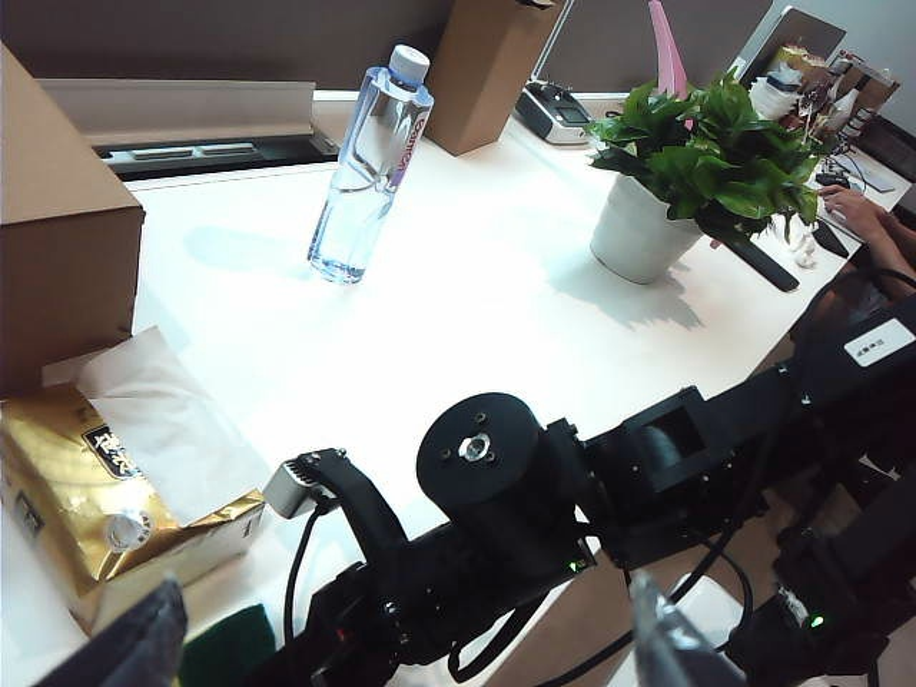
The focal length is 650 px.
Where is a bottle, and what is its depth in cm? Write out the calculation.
Location: (364, 165)
Endpoints: (335, 280), (412, 49)
Apparent span = √((412 − 335)² + (280 − 49)²) = 243 px
Actual span ≈ 23.5 cm
Distance from the camera = focal length × actual span / apparent span = 650 × 23.5 / 243 = 62.9 cm
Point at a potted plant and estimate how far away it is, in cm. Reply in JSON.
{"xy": [687, 171], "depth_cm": 78.1}
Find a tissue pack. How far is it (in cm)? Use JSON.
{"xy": [100, 488], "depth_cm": 35.2}
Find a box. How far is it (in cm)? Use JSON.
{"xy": [59, 228], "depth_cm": 33.0}
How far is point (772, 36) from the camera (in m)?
2.38
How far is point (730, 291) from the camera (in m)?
1.08
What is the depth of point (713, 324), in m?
0.96
